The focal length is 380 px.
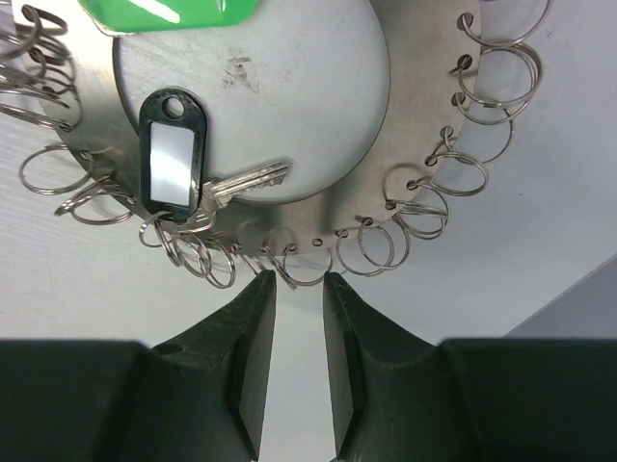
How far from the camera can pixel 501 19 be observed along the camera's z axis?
0.354 feet

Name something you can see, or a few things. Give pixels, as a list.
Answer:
- keyring (318,96)

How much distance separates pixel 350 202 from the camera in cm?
14.6

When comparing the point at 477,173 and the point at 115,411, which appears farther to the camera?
the point at 477,173

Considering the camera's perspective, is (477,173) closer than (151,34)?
No

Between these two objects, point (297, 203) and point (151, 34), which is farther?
point (297, 203)

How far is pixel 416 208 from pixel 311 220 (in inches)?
1.63

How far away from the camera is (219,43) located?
112 mm

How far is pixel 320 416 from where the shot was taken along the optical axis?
0.902 ft

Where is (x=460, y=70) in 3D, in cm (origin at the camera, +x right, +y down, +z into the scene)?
(4.6, -4.8, 11.4)

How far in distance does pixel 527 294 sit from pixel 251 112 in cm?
15.8

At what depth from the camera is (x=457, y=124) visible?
0.410 ft

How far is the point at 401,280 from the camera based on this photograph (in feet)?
0.589

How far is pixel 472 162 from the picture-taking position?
132mm

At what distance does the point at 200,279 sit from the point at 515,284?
151 millimetres

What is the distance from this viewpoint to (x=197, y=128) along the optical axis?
12.7cm

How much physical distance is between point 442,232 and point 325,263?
52mm

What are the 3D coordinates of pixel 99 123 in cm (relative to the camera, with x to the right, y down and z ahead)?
(-6.9, -3.5, 12.5)
